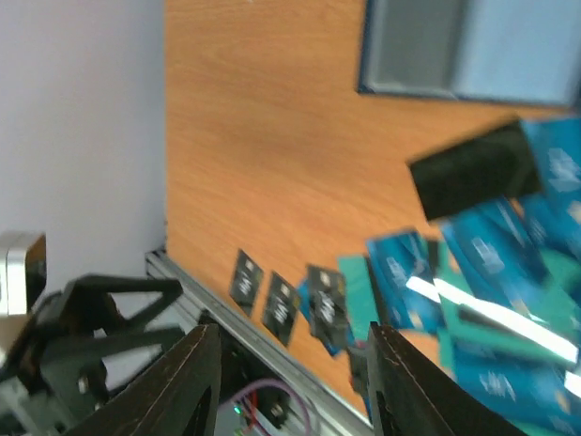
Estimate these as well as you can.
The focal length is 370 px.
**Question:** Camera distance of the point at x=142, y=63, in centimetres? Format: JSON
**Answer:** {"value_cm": 60}

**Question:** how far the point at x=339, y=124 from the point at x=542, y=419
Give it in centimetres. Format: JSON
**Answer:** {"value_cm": 27}

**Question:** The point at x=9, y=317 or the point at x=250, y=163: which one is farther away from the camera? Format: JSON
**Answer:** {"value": "point at x=250, y=163"}

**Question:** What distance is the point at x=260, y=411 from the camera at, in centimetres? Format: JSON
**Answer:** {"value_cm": 50}

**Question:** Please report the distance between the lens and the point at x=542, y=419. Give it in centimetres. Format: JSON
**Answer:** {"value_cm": 25}

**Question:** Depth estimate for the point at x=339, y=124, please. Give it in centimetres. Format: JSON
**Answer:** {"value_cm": 34}

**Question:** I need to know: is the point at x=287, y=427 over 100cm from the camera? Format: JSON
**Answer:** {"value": false}

